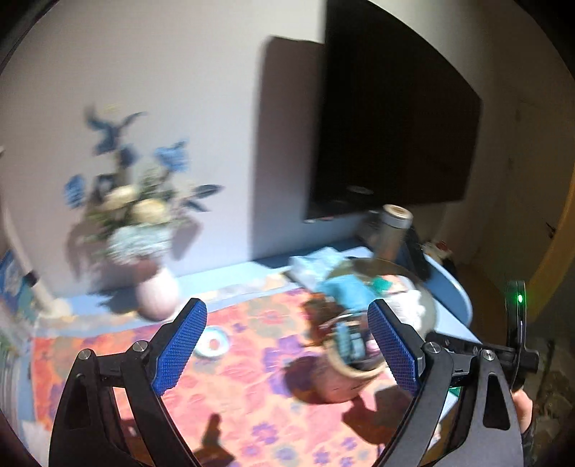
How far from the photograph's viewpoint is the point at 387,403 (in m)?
0.279

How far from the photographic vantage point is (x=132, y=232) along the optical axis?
0.947 feet

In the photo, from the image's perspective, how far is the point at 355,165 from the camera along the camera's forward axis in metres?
0.451

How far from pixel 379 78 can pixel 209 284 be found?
0.624 metres

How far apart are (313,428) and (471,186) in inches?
66.78

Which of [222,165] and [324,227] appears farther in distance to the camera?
[324,227]

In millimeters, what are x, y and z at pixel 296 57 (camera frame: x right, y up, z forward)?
(24, 392, 354)

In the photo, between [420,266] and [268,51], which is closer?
[268,51]

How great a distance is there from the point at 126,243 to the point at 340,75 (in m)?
0.477

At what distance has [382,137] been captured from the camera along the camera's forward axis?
0.443 m

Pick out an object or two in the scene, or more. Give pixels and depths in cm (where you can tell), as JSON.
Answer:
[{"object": "small ring", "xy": [212, 343]}, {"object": "flower vase", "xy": [158, 287], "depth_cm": 35.6}, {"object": "blue cloth", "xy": [345, 291], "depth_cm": 37.9}, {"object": "floral cloth", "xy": [252, 395], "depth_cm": 29.7}]

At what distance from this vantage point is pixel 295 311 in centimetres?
45.6

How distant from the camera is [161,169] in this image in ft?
1.156

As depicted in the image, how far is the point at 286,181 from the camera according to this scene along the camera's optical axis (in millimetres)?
521

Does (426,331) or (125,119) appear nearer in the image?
(125,119)

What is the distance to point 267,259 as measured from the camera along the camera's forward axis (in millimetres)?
612

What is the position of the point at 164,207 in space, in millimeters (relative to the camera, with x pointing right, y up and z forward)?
(-198, 53, 319)

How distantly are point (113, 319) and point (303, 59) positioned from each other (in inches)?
28.41
